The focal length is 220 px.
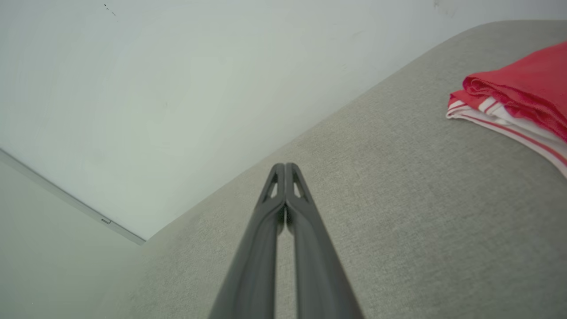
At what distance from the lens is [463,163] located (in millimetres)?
194

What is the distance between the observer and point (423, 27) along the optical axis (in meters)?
0.530

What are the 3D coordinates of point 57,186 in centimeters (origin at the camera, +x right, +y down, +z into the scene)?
(-95.5, 12.8, 88.1)

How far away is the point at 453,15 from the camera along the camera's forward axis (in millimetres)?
513

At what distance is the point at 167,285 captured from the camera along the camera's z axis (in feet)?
1.213

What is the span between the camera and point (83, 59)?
0.605 metres

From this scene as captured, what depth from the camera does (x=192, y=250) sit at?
400 millimetres

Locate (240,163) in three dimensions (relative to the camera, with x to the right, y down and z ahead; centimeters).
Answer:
(-14.9, 2.4, 77.4)

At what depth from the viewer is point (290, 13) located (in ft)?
1.733

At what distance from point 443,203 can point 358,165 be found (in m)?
0.107

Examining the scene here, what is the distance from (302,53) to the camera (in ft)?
1.886

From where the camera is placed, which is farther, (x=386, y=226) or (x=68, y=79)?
(x=68, y=79)

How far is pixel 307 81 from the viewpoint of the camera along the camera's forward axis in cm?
61.2

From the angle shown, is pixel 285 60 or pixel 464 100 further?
pixel 285 60

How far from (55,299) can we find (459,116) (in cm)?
124.8

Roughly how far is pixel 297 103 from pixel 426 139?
1.469 feet

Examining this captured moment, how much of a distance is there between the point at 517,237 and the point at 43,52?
3.414ft

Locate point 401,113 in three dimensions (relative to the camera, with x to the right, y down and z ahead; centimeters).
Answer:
(16.6, -6.0, 29.9)

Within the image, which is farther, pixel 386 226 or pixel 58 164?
pixel 58 164

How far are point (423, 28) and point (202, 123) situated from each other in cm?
66.8

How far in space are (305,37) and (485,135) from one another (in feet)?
1.561

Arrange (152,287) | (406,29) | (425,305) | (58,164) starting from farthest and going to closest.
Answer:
(58,164) > (406,29) > (152,287) > (425,305)

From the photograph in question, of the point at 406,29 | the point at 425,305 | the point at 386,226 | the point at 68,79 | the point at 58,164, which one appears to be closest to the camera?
the point at 425,305
